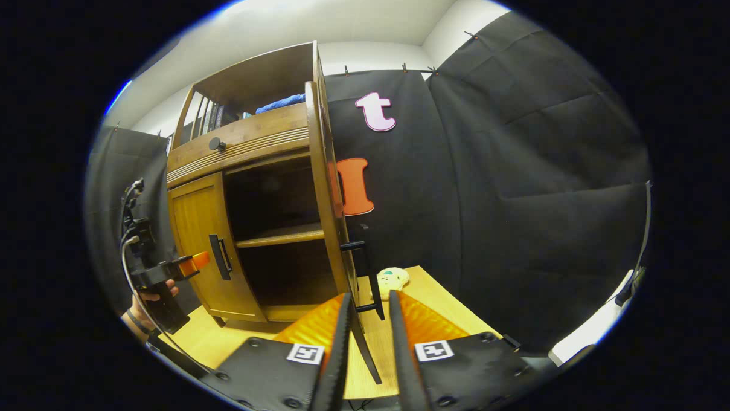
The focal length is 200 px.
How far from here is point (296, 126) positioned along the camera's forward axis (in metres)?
0.414

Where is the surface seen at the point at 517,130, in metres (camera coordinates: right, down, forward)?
(0.637, -0.363, 0.565)

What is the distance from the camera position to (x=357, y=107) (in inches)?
37.26

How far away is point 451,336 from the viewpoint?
68 mm

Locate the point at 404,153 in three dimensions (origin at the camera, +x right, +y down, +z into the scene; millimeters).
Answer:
(205, -311, 966)

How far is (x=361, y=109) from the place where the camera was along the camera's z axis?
0.949 metres

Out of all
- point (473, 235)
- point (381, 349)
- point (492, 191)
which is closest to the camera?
point (381, 349)

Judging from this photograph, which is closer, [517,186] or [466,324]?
[466,324]

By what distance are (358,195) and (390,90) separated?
76.7 centimetres

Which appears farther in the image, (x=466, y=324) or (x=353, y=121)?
(x=353, y=121)

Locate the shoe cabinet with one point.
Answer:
(244, 218)

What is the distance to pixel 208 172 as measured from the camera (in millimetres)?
393

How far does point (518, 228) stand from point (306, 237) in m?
0.804

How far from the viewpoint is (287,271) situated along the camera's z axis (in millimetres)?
752

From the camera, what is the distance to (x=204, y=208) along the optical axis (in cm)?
39.8

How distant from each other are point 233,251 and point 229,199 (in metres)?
0.160

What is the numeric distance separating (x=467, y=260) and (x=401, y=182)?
1.966ft

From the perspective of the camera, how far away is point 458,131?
2.968 ft
